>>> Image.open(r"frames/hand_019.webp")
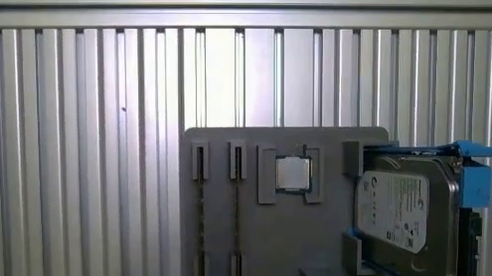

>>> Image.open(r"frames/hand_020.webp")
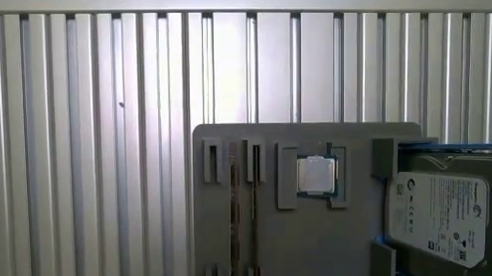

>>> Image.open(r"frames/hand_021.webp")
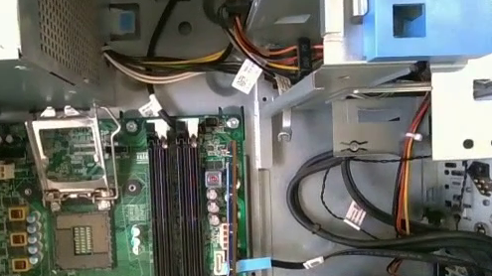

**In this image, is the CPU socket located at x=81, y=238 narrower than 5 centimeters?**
Yes.

